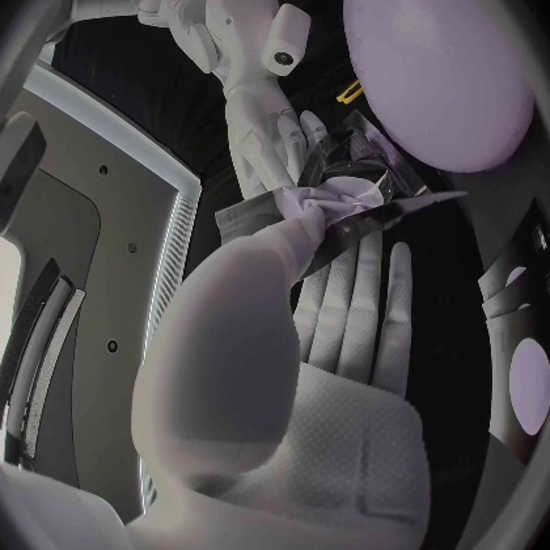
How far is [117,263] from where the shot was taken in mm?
889

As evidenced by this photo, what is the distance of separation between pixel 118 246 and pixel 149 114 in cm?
88.7

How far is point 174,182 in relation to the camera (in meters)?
1.34

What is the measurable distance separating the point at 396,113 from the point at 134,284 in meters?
1.38

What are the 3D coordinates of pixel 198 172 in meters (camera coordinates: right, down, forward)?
(-0.750, -0.818, 1.542)

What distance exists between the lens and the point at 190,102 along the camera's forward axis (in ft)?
3.12

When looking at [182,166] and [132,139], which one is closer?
[132,139]

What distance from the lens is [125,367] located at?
82.1cm

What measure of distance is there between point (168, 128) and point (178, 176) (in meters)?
0.36

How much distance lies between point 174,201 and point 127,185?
0.42 meters

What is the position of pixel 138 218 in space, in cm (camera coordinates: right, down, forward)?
(-100.8, -34.3, 104.9)

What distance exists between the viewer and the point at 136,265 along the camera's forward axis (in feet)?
3.32

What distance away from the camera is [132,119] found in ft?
3.21

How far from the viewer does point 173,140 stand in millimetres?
1219

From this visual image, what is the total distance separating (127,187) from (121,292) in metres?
0.63

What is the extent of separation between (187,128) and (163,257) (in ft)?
2.80

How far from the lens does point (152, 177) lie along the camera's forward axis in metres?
1.16

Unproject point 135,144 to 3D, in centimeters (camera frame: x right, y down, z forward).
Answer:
(-113.4, -86.6, 102.9)

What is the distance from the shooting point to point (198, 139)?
4.024 feet
